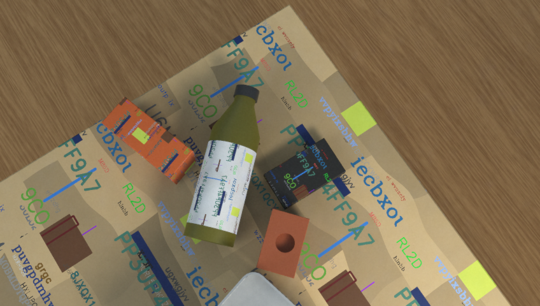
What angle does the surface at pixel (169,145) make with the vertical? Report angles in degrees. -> 90°
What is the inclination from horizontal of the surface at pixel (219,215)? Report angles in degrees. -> 16°
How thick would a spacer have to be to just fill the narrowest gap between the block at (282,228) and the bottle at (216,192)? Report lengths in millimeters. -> 32mm
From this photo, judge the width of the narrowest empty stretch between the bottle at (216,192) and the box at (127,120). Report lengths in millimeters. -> 12mm
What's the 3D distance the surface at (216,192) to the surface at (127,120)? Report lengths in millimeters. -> 138mm
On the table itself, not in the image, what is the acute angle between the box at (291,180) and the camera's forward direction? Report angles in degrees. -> 55°
